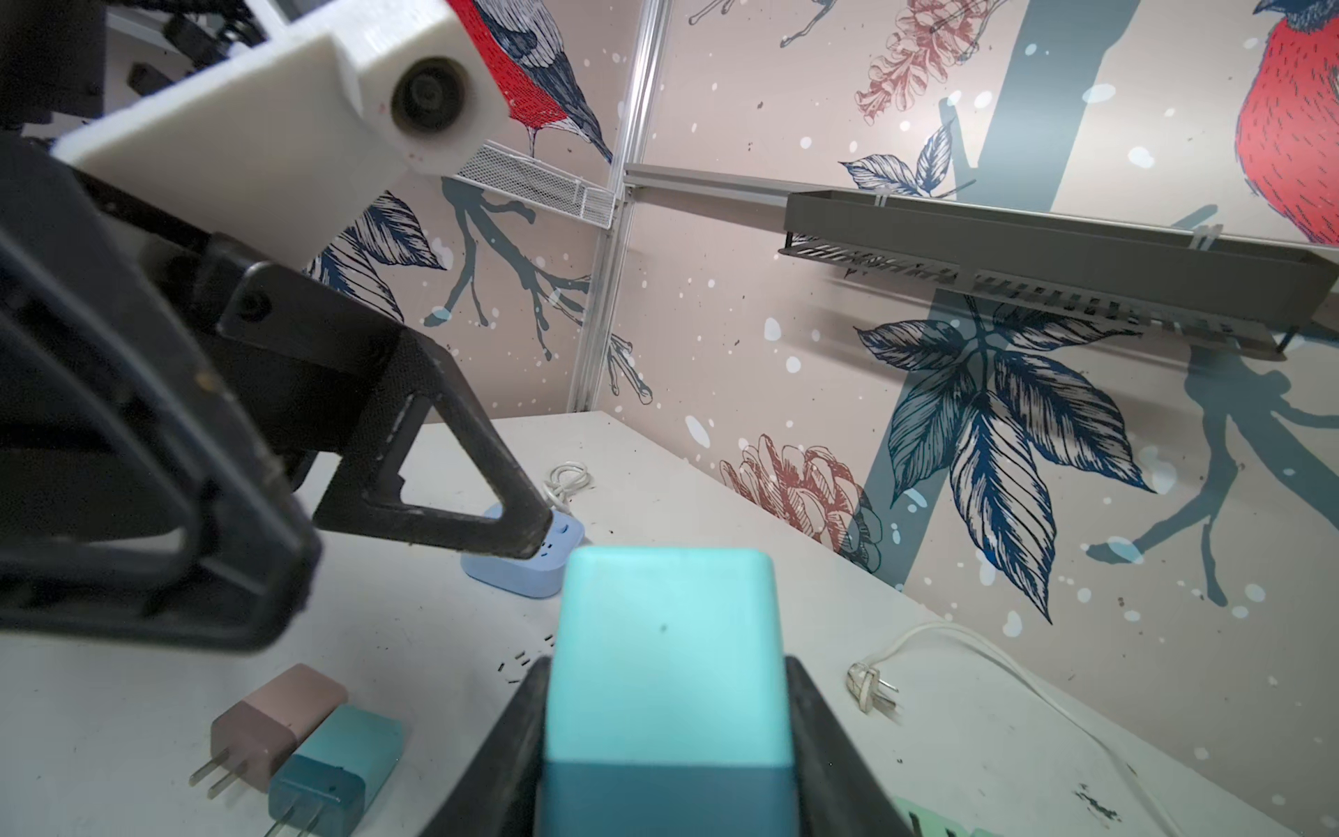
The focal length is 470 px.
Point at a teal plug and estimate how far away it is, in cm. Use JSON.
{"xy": [328, 782], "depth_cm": 22.6}
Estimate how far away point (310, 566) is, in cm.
6.6
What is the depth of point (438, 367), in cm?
15.5
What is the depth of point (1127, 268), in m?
0.350
